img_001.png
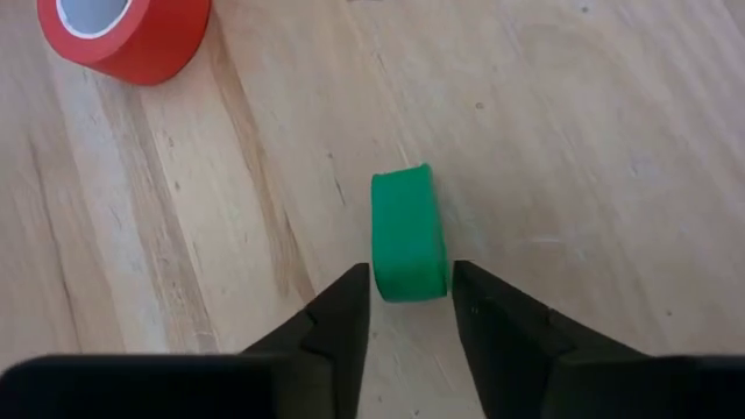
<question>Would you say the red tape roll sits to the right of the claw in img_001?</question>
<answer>Nope</answer>
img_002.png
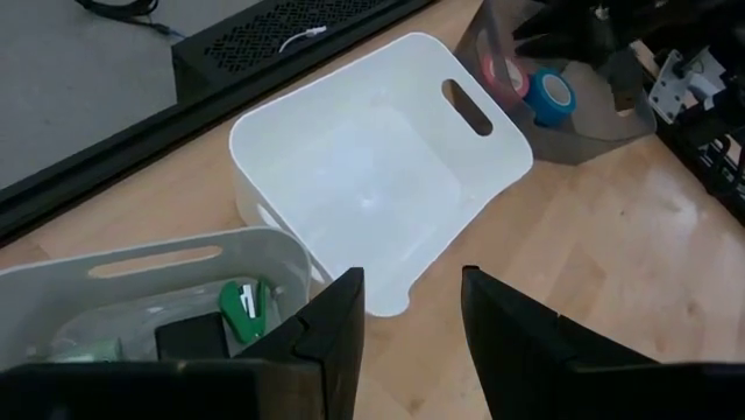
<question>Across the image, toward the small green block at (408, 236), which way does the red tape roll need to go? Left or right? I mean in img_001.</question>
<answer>Right</answer>
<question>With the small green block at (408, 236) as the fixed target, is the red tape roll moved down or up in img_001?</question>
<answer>Down</answer>
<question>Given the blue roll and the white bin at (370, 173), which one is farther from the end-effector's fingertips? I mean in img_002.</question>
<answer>The blue roll</answer>
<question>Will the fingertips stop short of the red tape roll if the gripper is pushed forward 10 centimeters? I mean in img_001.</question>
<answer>Nope</answer>
